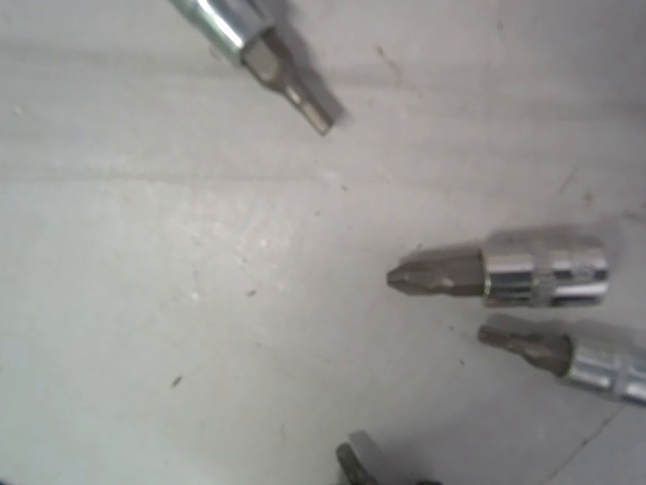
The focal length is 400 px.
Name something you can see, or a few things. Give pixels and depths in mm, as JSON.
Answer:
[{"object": "table", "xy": [64, 208], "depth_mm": 90}]

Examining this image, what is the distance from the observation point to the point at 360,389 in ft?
0.29

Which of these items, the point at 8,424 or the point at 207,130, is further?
the point at 8,424

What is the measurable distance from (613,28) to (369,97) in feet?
0.14

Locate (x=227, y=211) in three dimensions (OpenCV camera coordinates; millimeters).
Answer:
(-18, -5, 83)

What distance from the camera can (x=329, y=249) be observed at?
0.265ft

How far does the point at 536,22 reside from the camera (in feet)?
0.21

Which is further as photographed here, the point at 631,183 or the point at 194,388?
the point at 194,388

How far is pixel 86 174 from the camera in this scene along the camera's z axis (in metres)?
0.09

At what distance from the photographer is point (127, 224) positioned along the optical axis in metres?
0.09

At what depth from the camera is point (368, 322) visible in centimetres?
8.3

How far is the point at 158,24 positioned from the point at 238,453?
0.284ft

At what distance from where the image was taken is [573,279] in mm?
62

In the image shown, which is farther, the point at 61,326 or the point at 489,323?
the point at 61,326

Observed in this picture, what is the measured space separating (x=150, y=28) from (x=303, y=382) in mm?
70

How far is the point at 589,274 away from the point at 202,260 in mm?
74

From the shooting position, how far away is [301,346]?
88 mm

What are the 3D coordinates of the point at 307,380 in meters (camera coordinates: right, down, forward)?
(-0.003, 0.029, 0.089)
